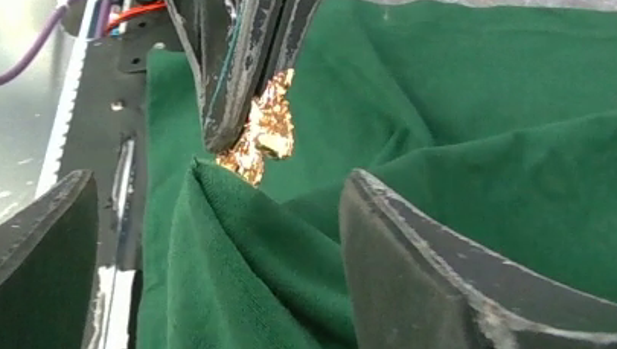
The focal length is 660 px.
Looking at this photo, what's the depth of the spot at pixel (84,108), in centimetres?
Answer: 45.9 centimetres
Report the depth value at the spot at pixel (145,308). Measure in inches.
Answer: 14.2 inches
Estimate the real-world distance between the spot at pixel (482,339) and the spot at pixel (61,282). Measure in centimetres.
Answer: 7.0 centimetres
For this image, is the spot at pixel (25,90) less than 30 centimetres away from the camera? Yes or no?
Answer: no
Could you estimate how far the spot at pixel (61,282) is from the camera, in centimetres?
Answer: 10.9 centimetres
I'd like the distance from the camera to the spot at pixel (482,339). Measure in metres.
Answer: 0.072 metres
